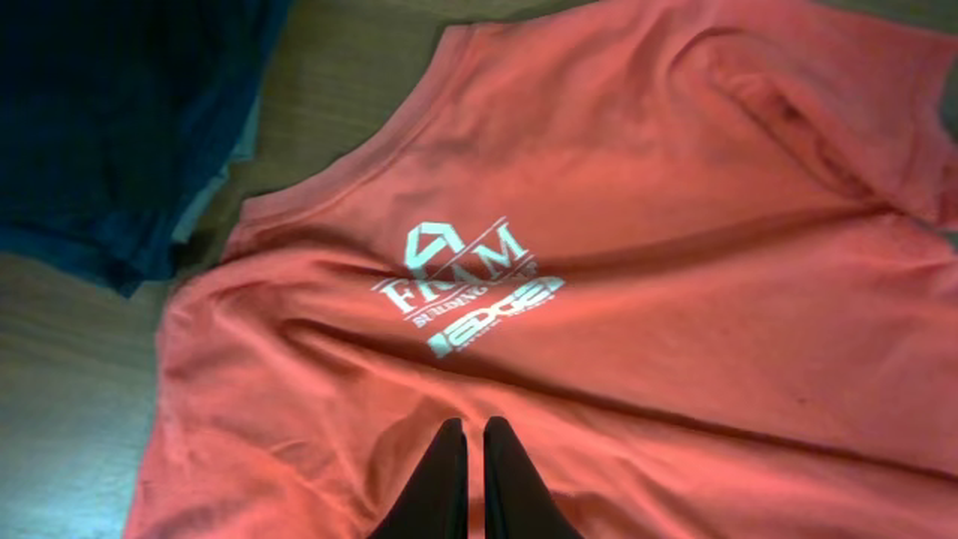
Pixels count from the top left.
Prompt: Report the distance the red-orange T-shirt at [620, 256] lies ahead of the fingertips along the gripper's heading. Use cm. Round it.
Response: Roughly 23 cm.

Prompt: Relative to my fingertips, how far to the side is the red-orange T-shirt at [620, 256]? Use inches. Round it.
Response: Just about 4 in to the right.

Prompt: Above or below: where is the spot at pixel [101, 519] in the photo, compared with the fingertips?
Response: In the photo, the spot at pixel [101, 519] is below the fingertips.

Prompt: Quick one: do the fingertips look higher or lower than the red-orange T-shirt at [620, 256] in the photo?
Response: In the photo, the fingertips appear lower than the red-orange T-shirt at [620, 256].

